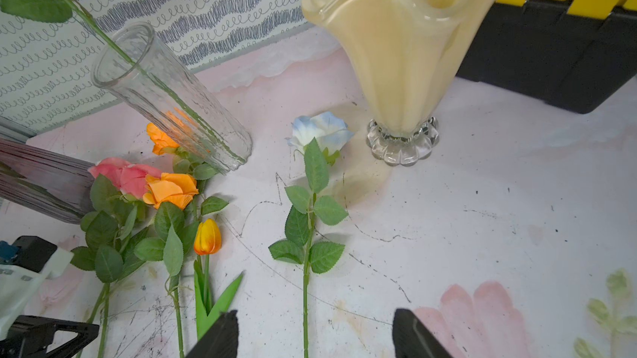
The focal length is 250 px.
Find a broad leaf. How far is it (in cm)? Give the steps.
Position in the image: (327, 252)
Edges: (310, 257), (340, 257)
Span in the image = 340 − 310 = 30 px
Real span ≈ 3.8 cm
Distance = focal length × real span / span in the image = 250 × 3.8 / 30 = 31.7 cm
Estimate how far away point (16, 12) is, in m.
0.216
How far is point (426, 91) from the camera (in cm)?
20.6
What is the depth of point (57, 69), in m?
0.525
